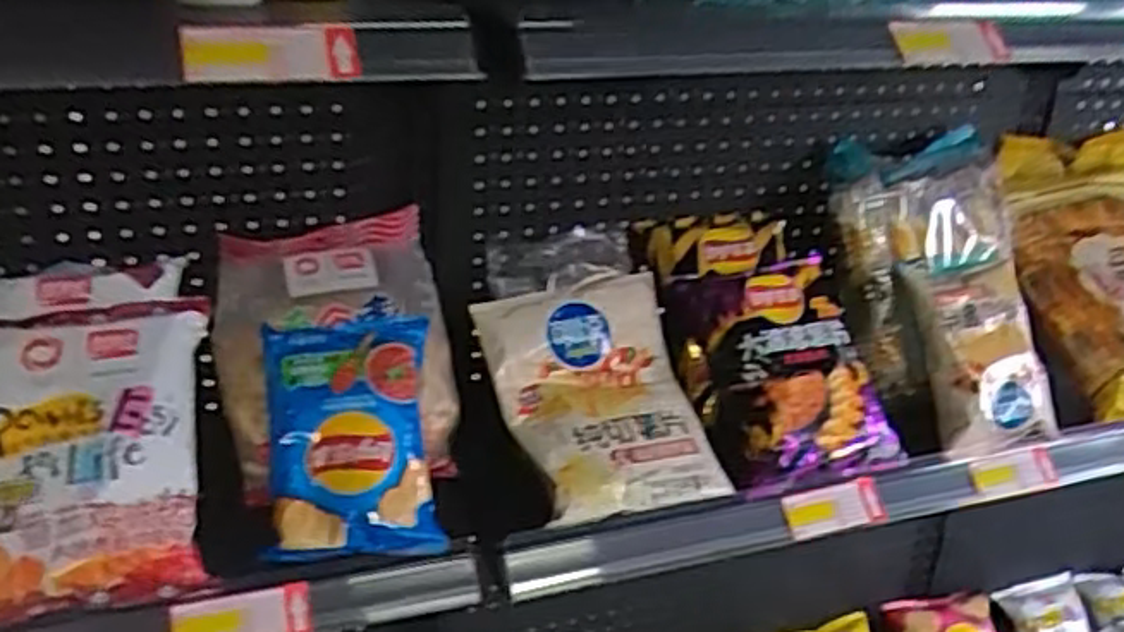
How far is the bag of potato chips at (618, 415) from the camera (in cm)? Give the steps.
Endpoints: (550, 286), (637, 512)
Actual size ≈ 20.9 cm
Size in pixels = sqrt((637 - 550)^2 + (512 - 286)^2) = 242 px
Focal length ≈ 1010 px
Distance from the camera = focal length * actual size / size in pixels = 1010 * 20.9 / 242 = 87.2 cm
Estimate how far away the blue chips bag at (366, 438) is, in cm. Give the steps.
Endpoints: (362, 318), (360, 553)
Actual size ≈ 18.5 cm
Size in pixels = sqrt((362 - 360)^2 + (553 - 318)^2) = 235 px
Distance from the camera = focal length * actual size / size in pixels = 1010 * 18.5 / 235 = 79.5 cm
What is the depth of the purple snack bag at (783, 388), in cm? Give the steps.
Endpoints: (727, 274), (818, 484)
Actual size ≈ 20.9 cm
Size in pixels = sqrt((818 - 727)^2 + (484 - 274)^2) = 229 px
Distance from the camera = focal length * actual size / size in pixels = 1010 * 20.9 / 229 = 92.2 cm
